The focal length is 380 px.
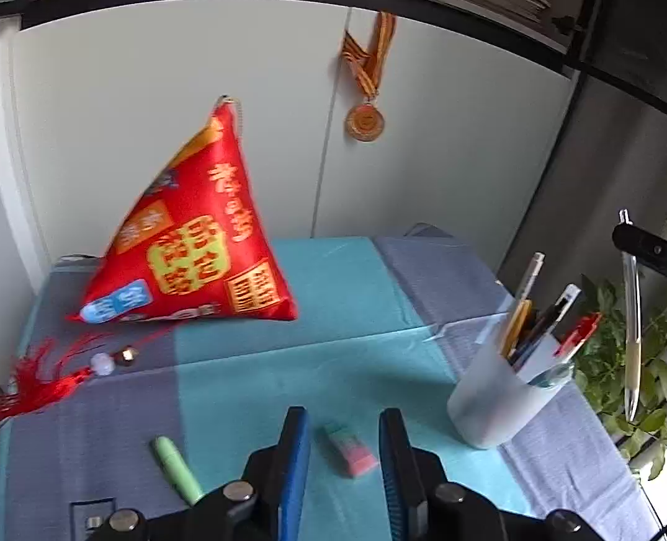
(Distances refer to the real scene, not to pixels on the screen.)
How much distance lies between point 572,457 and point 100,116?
0.740m

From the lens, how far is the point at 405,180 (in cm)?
72.1

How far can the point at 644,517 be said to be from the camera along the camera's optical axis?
21.9cm

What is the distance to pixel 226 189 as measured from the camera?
29.7 centimetres

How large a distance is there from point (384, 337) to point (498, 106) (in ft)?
1.862

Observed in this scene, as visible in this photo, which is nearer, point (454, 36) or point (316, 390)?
point (316, 390)

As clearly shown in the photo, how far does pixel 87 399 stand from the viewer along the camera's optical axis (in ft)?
0.856

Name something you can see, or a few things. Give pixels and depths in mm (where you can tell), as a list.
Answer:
- tassel [46, 393]: 247 mm
- green highlighter [175, 468]: 226 mm
- clear pen [631, 327]
- medal [365, 123]: 604 mm
- red pyramid-shaped cushion [189, 241]: 283 mm
- white pen cup [503, 394]: 248 mm

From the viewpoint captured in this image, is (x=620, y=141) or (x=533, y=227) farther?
(x=533, y=227)

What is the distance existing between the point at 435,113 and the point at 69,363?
671mm

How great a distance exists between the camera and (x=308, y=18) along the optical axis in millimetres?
482

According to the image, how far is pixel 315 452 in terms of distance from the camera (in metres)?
0.266

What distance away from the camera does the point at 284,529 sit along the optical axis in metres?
0.066

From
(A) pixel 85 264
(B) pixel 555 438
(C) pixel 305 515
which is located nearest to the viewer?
(C) pixel 305 515

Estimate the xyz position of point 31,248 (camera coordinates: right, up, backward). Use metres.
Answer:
(-0.535, 0.061, -0.522)

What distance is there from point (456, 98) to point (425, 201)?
0.230 metres

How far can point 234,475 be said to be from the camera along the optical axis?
240mm

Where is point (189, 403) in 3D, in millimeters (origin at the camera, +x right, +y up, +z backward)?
(-118, -105, -280)
